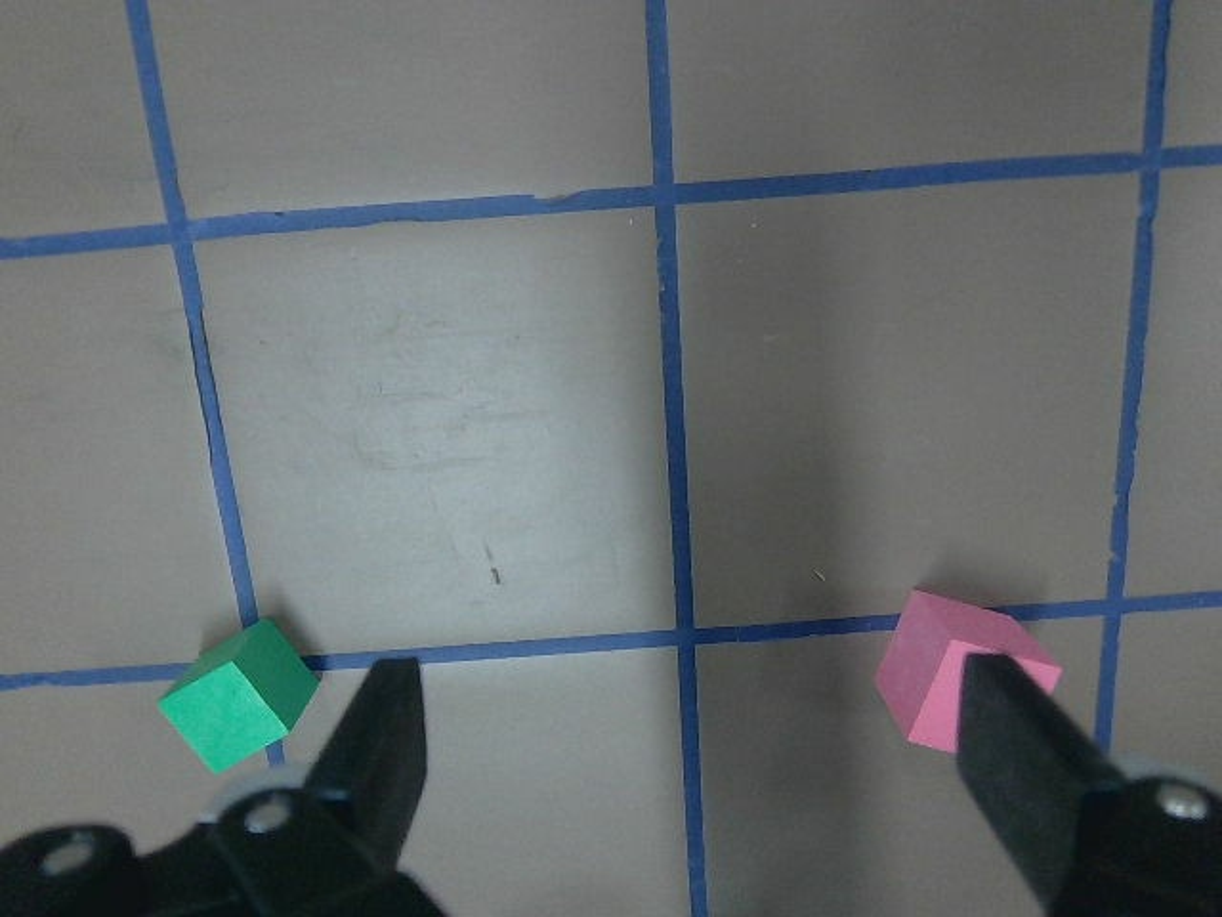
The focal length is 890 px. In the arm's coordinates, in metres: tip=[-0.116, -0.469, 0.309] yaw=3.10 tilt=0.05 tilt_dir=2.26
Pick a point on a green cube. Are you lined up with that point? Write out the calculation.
Green cube: at (239, 694)
Where the gripper would land: (643, 388)
Error right in the image ≈ -0.204 m
Error up in the image ≈ -0.144 m
Image right, in the arm's axes = (cos(yaw), sin(yaw)) = (cos(3.10), sin(3.10)) = (-0.999, 0.042)
Image up, in the arm's axes = (-sin(yaw), cos(yaw)) = (-0.042, -0.999)
Move = error right × image right + error up × image up = -0.204 × (-0.999, 0.042) + (-0.144) × (-0.042, -0.999) = (0.210, 0.135) m
Target = tip + move = (-0.116, -0.469) + (0.210, 0.135) = (0.094, -0.334) m
Distance to move = √(0.210² + 0.135²) = 0.250 m
Lined up (within 0.02 m)? 0.250 ≥ 0.02, so no
